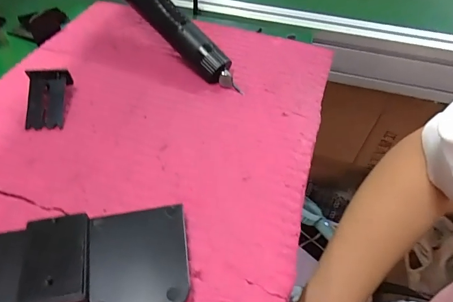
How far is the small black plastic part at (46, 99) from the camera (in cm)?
34.7
